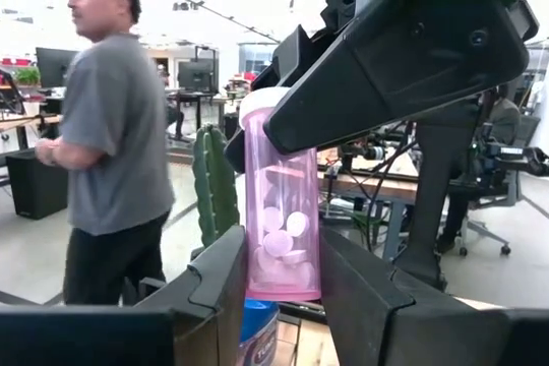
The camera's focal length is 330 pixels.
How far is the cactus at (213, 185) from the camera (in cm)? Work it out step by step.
Actual size ≈ 6.2 cm
Edge pixels: (195, 187), (233, 183)
Size in the image = sqrt((233 - 195)^2 + (187 - 183)^2) = 38 px
Depth = focal length * actual size / size in the image = 330 * 6.2 / 38 = 53.8 cm
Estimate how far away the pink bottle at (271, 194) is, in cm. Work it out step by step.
Actual size ≈ 2.2 cm
Edge pixels: (246, 195), (318, 193)
Size in the image = sqrt((318 - 246)^2 + (195 - 193)^2) = 72 px
Depth = focal length * actual size / size in the image = 330 * 2.2 / 72 = 10.1 cm
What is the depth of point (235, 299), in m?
0.076
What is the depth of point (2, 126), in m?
2.901
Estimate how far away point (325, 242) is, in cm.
9.3
